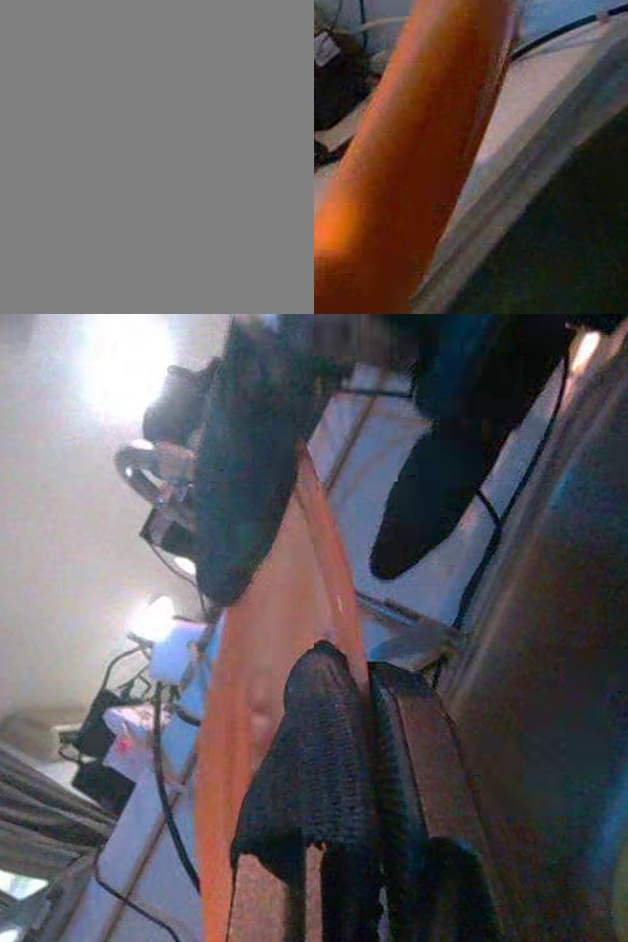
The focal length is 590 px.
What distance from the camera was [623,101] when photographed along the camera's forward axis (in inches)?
15.51

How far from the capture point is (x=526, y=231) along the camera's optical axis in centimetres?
35.7

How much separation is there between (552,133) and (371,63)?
43.5cm

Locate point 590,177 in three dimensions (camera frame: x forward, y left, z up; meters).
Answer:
(0.381, -0.075, -0.013)

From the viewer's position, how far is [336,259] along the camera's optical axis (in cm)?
9.5

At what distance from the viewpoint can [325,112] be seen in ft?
2.465

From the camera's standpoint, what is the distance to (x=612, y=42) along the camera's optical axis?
462 mm

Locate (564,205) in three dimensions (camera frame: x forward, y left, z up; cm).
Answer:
(37.2, -5.8, -3.0)

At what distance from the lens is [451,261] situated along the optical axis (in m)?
0.337

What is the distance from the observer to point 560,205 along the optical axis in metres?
0.371

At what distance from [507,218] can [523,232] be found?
1.3 cm

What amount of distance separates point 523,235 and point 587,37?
0.212m

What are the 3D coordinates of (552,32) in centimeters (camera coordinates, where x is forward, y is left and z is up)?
(51.5, -6.9, 10.7)

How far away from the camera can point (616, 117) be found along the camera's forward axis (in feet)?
1.275

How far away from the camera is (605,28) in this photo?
1.606 feet
